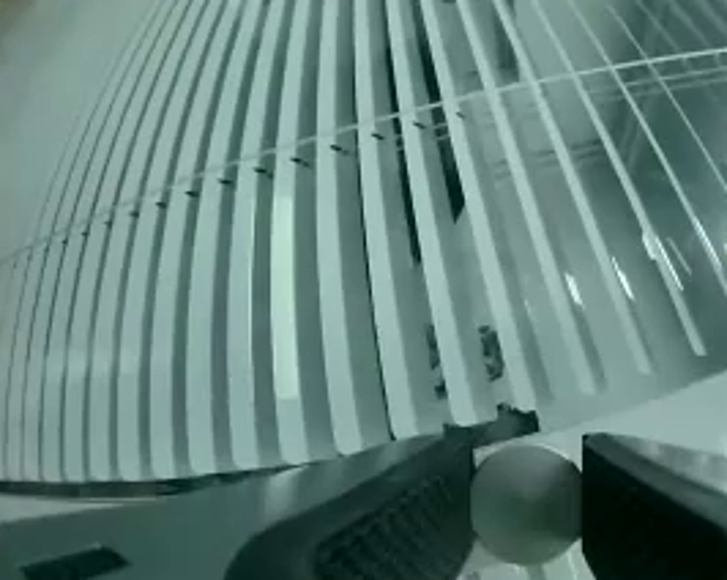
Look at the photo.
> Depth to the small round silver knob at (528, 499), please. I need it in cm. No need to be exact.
Depth: 10 cm.
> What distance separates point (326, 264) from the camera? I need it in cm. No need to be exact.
Roughly 19 cm from the viewpoint.
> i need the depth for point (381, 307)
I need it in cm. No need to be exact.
Somewhere near 18 cm.
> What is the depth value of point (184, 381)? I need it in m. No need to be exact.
Roughly 0.21 m.
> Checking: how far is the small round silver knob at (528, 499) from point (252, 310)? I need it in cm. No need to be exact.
The distance is about 14 cm.
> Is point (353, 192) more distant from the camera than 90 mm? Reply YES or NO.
YES
